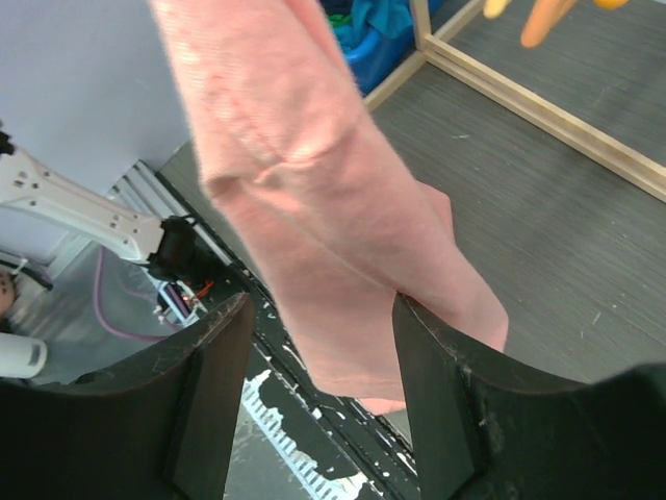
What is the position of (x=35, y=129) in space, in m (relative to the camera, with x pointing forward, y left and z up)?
(0.674, 0.486, 0.208)

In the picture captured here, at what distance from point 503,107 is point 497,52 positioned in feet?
0.35

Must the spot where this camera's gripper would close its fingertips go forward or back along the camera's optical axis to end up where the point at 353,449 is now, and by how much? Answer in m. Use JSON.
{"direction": "forward", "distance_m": 0.371}

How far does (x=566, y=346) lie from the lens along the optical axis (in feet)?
1.59

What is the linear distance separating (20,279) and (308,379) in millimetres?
666

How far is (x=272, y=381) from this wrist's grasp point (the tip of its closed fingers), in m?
0.47

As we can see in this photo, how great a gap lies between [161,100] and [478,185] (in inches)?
23.82

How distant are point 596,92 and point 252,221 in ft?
2.12

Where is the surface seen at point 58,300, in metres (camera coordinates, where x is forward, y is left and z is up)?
(0.774, 0.513, -0.088)

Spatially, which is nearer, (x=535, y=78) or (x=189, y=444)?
(x=189, y=444)

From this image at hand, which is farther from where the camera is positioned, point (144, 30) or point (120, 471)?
point (144, 30)

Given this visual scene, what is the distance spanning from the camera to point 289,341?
23.52 inches

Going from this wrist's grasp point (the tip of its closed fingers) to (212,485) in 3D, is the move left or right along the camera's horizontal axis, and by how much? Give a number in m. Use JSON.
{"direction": "left", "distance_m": 0.026}

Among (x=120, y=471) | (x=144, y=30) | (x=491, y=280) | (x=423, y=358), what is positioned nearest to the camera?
(x=120, y=471)

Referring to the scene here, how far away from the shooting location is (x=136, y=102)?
2.472ft

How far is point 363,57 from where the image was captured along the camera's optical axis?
58.1 cm

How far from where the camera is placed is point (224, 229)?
70.7cm

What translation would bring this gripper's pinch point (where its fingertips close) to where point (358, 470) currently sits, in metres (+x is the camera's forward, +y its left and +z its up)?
(0.360, -0.041, -0.252)

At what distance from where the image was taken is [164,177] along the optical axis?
79.9 centimetres

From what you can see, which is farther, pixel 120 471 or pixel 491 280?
pixel 491 280

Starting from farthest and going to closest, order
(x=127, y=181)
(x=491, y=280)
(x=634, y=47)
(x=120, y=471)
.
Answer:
(x=127, y=181), (x=634, y=47), (x=491, y=280), (x=120, y=471)

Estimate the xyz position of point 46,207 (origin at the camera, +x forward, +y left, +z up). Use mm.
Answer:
(429, 298, 50)

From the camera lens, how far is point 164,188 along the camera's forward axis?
2.572 ft

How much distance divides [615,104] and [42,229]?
38.35 inches

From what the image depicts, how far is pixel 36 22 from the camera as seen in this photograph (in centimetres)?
58.6

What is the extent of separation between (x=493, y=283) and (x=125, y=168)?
727 mm

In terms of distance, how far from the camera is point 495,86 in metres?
0.60
